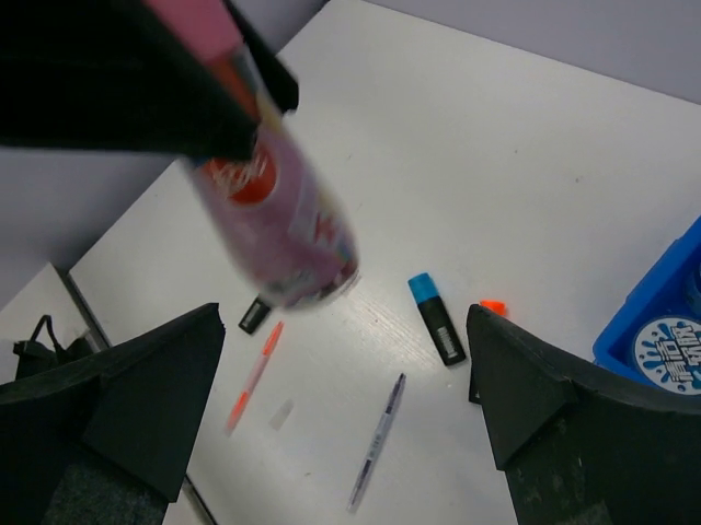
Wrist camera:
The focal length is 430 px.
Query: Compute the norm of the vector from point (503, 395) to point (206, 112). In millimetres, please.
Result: 114 millimetres.
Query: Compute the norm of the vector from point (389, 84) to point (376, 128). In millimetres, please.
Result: 84 millimetres.
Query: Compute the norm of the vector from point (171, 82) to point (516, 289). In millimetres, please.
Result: 413 millimetres.
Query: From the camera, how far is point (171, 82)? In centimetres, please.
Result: 11.9 centimetres.
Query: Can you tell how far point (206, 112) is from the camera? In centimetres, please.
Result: 12.4 centimetres.
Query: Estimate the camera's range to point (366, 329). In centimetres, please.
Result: 49.8 centimetres.
